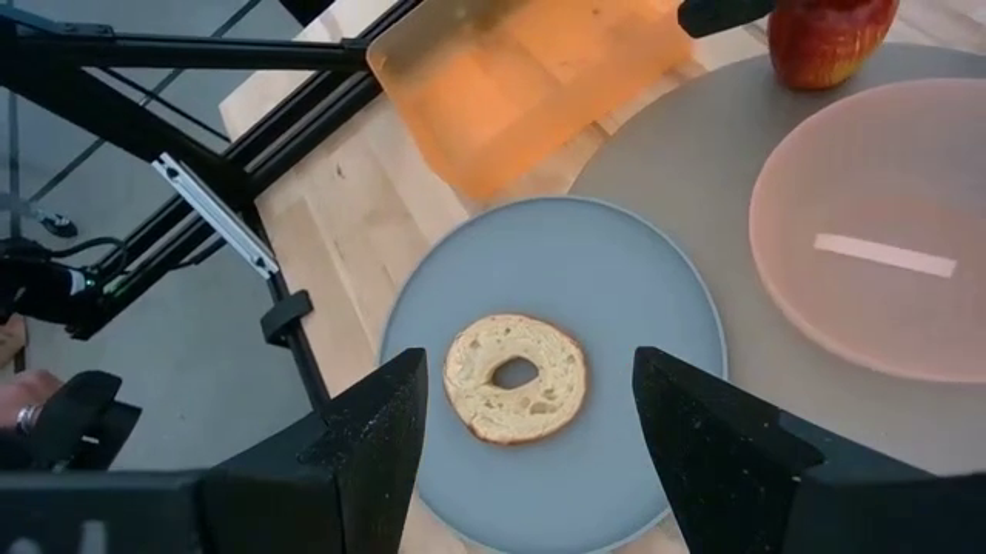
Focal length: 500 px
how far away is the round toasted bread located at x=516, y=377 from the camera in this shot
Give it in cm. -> Its depth is about 37.5 centimetres.
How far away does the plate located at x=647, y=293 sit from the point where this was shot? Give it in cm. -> Maybe 36.2 centimetres.
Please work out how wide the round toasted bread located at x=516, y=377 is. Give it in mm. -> That'd be about 106 millimetres.
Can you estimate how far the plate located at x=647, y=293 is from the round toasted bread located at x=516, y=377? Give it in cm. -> Just about 11.4 centimetres.
